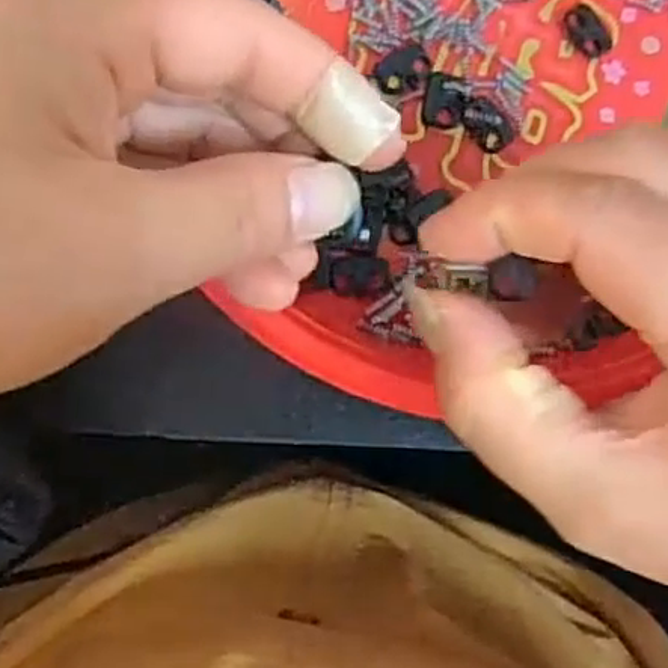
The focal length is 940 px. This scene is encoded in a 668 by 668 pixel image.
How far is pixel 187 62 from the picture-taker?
176 mm

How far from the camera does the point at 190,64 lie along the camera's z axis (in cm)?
17.7

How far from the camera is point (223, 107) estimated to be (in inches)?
8.25

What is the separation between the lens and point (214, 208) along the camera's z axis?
0.589ft

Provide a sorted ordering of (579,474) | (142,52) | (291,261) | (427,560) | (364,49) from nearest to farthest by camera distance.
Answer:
1. (142,52)
2. (579,474)
3. (291,261)
4. (364,49)
5. (427,560)

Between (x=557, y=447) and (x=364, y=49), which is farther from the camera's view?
(x=364, y=49)

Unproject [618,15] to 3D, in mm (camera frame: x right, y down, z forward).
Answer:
(93, -104, 293)

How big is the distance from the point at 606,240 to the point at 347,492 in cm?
18.5

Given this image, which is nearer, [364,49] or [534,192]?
[534,192]

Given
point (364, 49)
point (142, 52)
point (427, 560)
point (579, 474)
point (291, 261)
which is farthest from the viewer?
point (427, 560)

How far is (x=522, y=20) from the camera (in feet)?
0.96

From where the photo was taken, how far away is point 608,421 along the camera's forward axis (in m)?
0.19

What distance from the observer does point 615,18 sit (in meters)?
0.29

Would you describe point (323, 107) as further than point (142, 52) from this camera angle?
Yes

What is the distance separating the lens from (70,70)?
0.16 metres

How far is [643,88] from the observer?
0.29m

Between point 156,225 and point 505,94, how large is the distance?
160mm

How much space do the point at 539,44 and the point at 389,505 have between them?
17.0 cm

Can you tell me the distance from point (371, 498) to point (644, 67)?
17.7cm

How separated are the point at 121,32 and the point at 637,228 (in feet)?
0.33

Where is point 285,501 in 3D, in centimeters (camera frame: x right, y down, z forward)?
(-1.6, 5.5, 32.6)

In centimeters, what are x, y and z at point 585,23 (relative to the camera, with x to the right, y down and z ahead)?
(8.2, -10.1, 29.3)

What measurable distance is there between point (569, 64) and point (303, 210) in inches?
5.52
